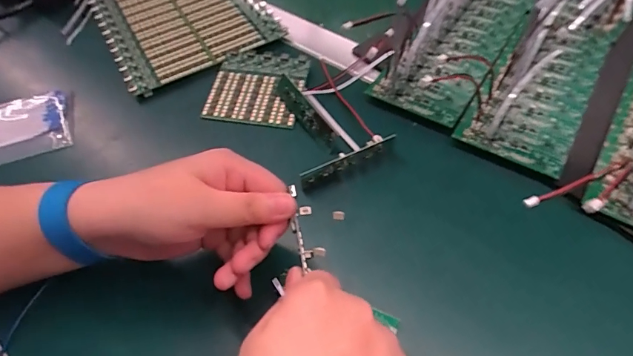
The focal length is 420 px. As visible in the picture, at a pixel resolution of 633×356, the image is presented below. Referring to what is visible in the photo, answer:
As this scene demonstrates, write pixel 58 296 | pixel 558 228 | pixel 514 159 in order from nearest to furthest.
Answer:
pixel 58 296
pixel 514 159
pixel 558 228

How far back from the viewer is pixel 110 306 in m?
0.299

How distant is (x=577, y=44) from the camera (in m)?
0.424

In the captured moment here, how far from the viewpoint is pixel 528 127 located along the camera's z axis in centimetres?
35.2

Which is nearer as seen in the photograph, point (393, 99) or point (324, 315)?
point (324, 315)

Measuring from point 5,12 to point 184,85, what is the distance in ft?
1.085

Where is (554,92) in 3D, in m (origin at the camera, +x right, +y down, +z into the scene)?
(0.214, -0.077, 0.376)

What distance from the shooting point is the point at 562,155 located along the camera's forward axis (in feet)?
1.099

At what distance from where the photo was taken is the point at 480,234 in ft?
1.252

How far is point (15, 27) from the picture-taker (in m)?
0.550

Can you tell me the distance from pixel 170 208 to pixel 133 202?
24mm

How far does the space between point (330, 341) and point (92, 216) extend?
0.155m

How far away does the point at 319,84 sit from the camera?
16.31 inches

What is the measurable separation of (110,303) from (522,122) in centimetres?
35.5

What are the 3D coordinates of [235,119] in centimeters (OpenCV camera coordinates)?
(-7.6, -5.4, 39.0)

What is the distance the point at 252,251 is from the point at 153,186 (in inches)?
2.69

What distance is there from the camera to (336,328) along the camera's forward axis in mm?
186

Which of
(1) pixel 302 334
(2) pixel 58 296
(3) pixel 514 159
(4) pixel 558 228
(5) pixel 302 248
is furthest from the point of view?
(4) pixel 558 228

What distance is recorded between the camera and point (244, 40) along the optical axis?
1.552 ft

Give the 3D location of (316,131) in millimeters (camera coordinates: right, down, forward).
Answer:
(0, -40, 363)

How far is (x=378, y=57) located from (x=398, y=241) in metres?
0.191

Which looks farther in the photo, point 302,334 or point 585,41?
point 585,41
